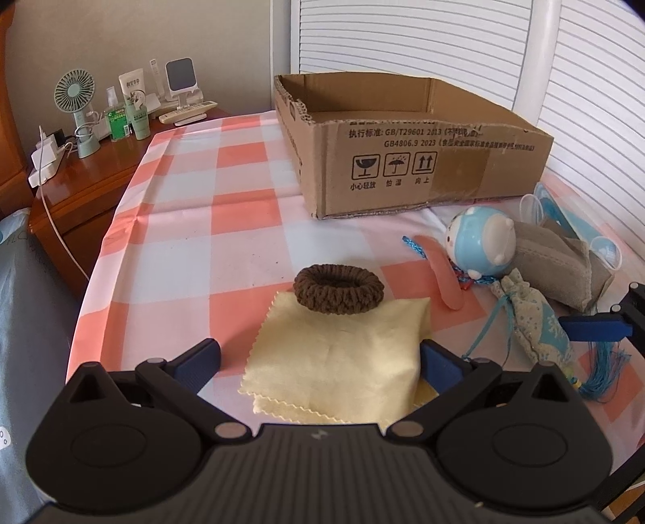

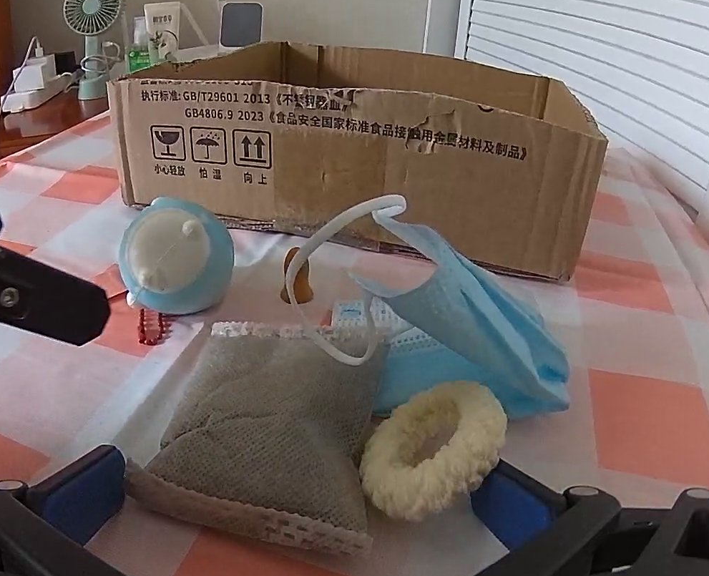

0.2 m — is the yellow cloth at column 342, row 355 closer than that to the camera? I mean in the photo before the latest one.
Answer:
Yes
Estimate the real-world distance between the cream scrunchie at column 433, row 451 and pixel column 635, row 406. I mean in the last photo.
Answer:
0.097 m
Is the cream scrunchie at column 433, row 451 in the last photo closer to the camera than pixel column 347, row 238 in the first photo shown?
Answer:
Yes
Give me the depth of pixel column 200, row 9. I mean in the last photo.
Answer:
0.912 m
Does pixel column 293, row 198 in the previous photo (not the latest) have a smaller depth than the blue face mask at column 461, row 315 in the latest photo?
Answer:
No
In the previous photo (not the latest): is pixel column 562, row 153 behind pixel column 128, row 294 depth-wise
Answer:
Yes
